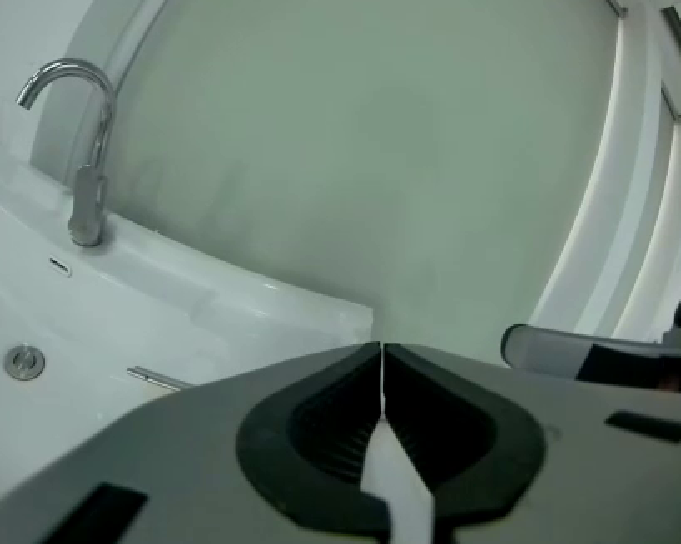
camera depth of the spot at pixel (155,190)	55 cm.
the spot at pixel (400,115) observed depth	55 cm.
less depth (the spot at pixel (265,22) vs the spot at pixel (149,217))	The spot at pixel (265,22).
